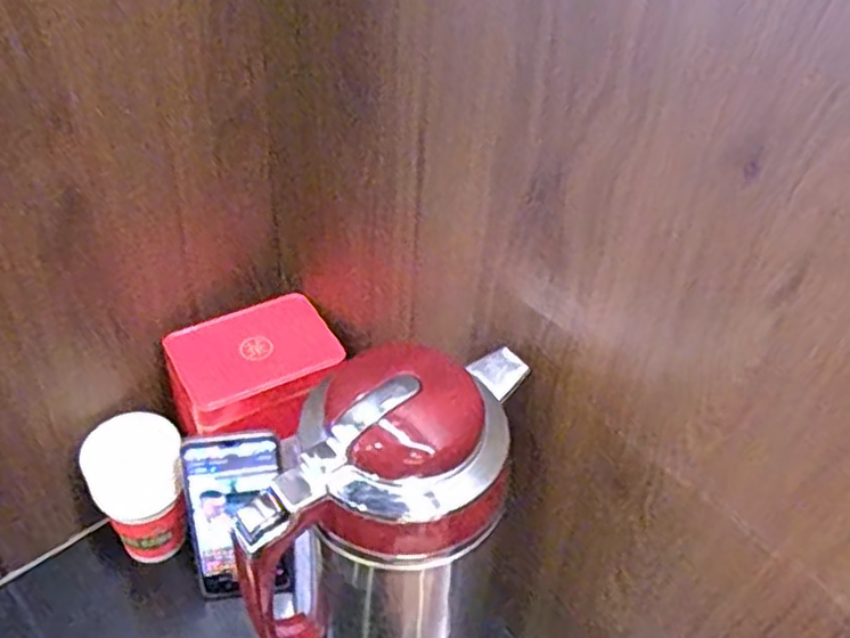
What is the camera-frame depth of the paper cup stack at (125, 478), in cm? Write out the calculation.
Edges: (137, 411), (138, 562)
Physical span across the view ~ 13.4 cm
Span in pixels = sqrt((138 - 137)**2 + (562 - 411)**2) = 151 px
Focal length ~ 790 px
Depth = focal length * physical span / span in pixels = 790 * 13.4 / 151 = 70.1 cm
